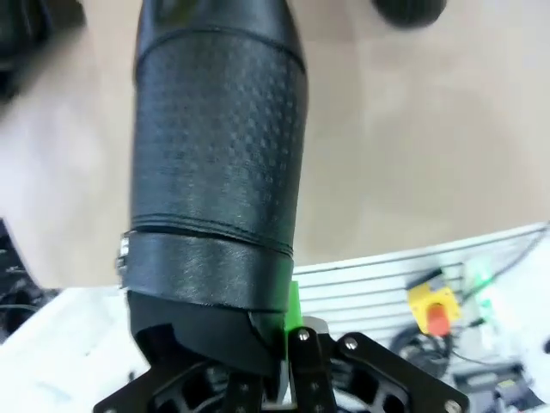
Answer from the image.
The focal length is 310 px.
- z offset the spot at (99, 305) from the spot at (451, 362): 126mm
- sensor-to-spot at (90, 346) distance: 549mm
- estimated depth of the spot at (102, 43): 317mm
- depth at the spot at (137, 393): 73mm
- range to the spot at (30, 208): 479mm
- dist the spot at (192, 152) to the spot at (30, 208): 599mm
- direct distance the spot at (451, 362)–the spot at (90, 346): 768mm
- estimated 3D distance, the spot at (102, 43) to the spot at (137, 393): 407mm
